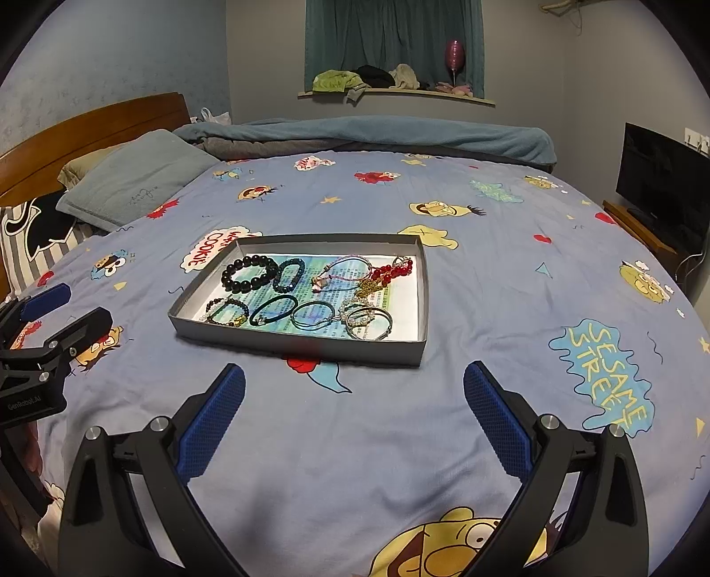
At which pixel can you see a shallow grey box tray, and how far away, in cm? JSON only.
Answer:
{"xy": [306, 342], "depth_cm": 24.7}

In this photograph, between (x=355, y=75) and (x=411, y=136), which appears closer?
(x=411, y=136)

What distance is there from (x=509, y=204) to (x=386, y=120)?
74.0 centimetres

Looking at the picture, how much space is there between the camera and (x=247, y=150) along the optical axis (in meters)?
1.06

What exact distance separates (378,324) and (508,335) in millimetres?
144

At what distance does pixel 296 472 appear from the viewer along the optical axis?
164 mm

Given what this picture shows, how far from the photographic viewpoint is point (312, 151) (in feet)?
3.48

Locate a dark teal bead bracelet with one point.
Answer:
[289,274]

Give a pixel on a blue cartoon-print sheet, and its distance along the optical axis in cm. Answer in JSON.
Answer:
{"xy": [510, 284], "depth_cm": 32.3}

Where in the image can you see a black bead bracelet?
(248, 274)

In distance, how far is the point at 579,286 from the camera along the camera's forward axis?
0.30 metres

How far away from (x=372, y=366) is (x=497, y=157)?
1.10m

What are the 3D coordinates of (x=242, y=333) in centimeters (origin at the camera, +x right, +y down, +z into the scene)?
(-11.0, 4.2, 25.8)

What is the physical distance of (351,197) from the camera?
60.9 centimetres

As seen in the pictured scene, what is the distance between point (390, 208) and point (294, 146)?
2.462 feet

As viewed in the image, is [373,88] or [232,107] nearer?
[373,88]

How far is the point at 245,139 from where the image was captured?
1.07 metres

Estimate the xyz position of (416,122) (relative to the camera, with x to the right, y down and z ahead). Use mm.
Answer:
(277, -729, 994)

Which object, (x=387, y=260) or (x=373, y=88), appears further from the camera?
(x=373, y=88)

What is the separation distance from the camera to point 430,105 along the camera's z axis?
177.1 cm

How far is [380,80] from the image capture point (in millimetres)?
1765
